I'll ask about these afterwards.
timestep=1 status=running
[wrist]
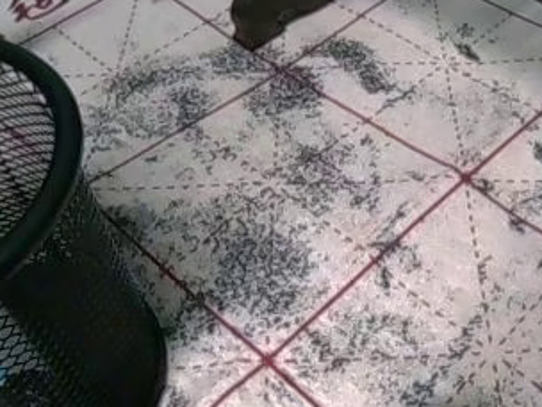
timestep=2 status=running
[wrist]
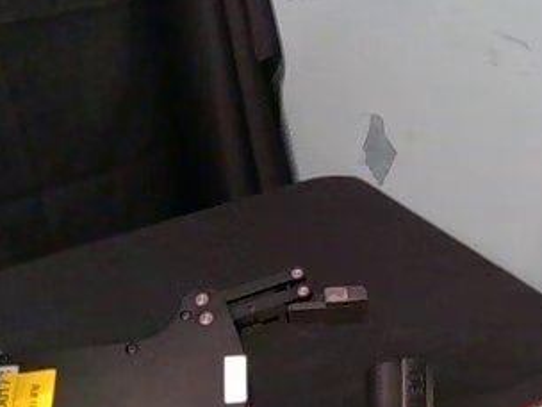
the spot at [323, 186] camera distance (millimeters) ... 750
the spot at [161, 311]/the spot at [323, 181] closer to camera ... spot at [161, 311]
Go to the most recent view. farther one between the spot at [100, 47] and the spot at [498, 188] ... spot at [100, 47]
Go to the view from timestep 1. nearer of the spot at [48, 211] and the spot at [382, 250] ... spot at [48, 211]
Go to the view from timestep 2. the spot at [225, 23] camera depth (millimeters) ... 866
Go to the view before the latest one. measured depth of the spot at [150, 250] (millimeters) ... 250
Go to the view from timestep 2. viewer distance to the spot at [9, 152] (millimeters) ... 871
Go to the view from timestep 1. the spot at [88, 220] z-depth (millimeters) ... 166
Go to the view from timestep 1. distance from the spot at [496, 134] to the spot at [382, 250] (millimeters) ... 73
